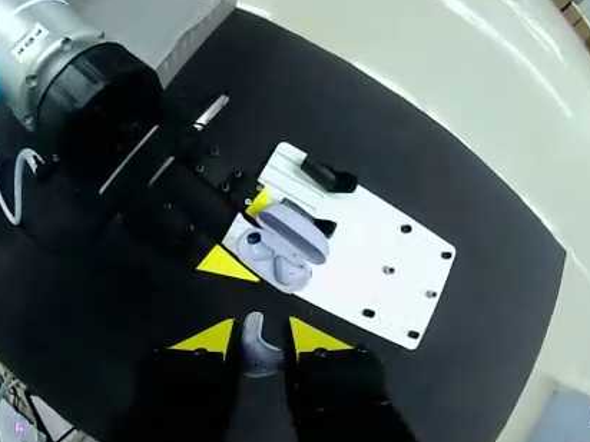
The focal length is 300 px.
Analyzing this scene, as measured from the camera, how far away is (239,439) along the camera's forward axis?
311mm

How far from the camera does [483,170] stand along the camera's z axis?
443mm

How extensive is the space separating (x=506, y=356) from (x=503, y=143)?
1.252 feet

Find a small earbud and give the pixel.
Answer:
(259, 346)

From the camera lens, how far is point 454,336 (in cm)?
39.0

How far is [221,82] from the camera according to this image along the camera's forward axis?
370 millimetres

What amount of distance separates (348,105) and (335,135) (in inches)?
2.19

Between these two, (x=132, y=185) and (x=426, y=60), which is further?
(x=426, y=60)

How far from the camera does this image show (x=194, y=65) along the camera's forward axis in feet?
1.199

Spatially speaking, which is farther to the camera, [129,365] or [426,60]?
[426,60]

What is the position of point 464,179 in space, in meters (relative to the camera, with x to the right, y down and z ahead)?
(0.274, -0.064, 0.430)

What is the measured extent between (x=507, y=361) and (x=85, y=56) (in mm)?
671

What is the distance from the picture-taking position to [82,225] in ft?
1.002

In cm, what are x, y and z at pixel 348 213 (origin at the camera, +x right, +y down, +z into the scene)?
(6.7, -0.9, 37.3)

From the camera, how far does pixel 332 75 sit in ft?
1.334

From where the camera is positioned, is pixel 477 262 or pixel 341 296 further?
pixel 477 262

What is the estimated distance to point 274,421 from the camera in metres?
0.324

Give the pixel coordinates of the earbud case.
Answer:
[285,253]

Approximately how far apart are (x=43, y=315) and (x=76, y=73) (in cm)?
34.2

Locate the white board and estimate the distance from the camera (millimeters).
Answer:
(381, 253), 375 millimeters
